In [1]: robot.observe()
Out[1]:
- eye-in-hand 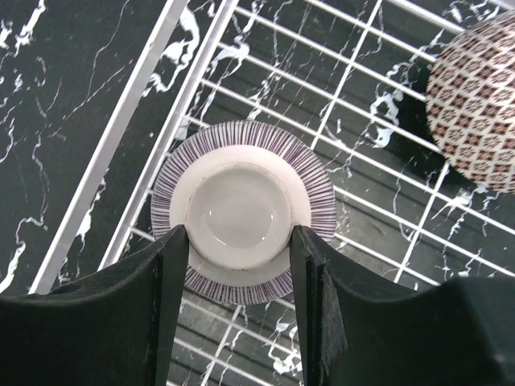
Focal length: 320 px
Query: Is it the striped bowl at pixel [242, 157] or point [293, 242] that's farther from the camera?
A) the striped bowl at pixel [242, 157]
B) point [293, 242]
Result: A
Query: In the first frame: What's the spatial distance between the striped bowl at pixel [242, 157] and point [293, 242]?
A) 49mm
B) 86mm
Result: A
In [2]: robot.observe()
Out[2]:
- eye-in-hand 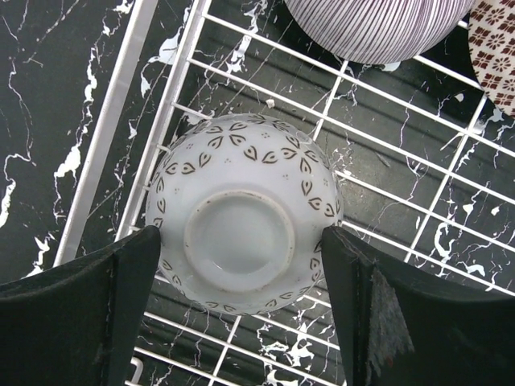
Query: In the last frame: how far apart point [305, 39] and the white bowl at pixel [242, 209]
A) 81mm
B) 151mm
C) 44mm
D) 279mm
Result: B
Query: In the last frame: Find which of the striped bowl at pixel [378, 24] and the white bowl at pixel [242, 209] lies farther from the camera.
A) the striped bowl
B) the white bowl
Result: A
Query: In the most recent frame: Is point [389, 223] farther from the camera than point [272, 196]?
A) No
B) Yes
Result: B
